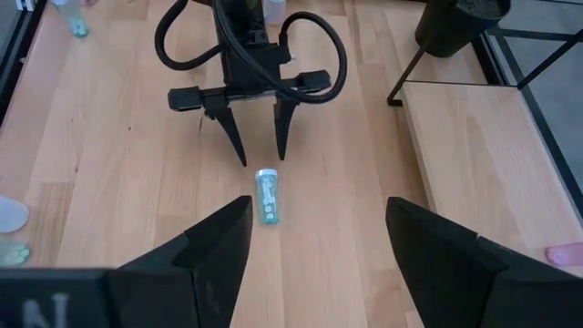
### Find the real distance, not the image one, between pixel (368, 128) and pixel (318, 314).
The distance of pixel (368, 128) from pixel (318, 314) is about 25.9 centimeters.

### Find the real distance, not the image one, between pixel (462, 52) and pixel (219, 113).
The distance of pixel (462, 52) from pixel (219, 113) is about 46.9 centimeters.

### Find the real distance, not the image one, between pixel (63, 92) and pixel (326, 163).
The distance of pixel (63, 92) from pixel (326, 163) is about 36.2 centimeters.

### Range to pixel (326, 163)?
Measured from the camera, pixel (326, 163) is 40.4 centimeters away.

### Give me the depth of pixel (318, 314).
From where the picture was taken, pixel (318, 314) is about 32.7 centimeters away.

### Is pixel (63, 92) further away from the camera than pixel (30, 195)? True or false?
True

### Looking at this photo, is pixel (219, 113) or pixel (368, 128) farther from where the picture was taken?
From the camera's viewpoint, the farther of pixel (219, 113) and pixel (368, 128) is pixel (368, 128).

